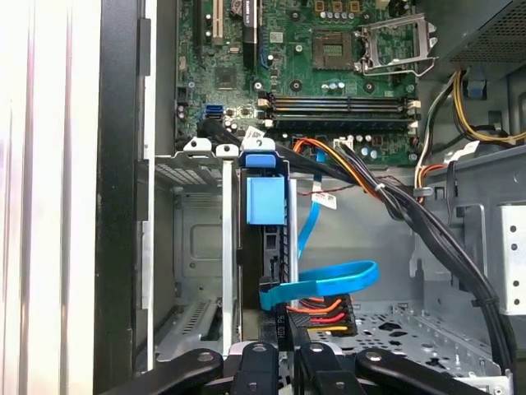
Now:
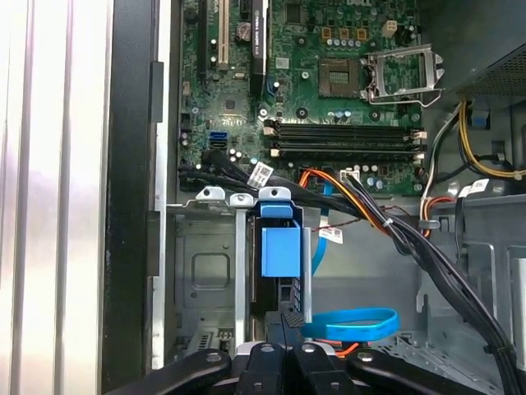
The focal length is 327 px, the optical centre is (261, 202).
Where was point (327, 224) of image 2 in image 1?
[320, 189]
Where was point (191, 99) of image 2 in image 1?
[187, 75]
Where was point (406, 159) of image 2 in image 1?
[400, 129]
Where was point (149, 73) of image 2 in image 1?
[137, 28]
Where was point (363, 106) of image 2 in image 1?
[357, 78]
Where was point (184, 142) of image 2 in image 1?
[181, 115]
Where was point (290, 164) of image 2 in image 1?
[284, 135]
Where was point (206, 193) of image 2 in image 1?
[193, 145]
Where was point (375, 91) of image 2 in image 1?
[368, 63]
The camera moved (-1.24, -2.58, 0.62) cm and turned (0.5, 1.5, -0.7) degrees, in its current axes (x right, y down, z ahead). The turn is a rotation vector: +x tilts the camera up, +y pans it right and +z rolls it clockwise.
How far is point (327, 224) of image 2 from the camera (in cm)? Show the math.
In image 1: (320, 189)
Lens distortion: small
With the camera's turn undone = (320, 189) rotated by (-0.5, -1.5, 0.7) degrees = (311, 193)
Disparity in y = 193 − 224 = -31 px
Pixels from centre = 193 − 202 = -9 px
Depth = (focal length × move down − pixels from centre × move ahead) ÷ disparity = (327 × (-2.58) − (-9) × 0.62) ÷ (-31) = (-843.66 − (-5.58)) ÷ (-31) = -838.08 ÷ (-31) = 27.0 cm
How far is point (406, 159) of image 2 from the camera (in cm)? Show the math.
In image 1: (400, 129)
Lens distortion: small
With the camera's turn undone = (400, 129) rotated by (-0.5, -1.5, 0.7) degrees = (391, 134)
Disparity in y = 134 − 159 = -25 px
Pixels from centre = 134 − 202 = -68 px
Depth = (focal length × move down − pixels from centre × move ahead) ÷ disparity = (327 × (-2.58) − (-68) × 0.62) ÷ (-25) = (-843.66 − (-42.16)) ÷ (-25) = -801.5 ÷ (-25) = 32.1 cm
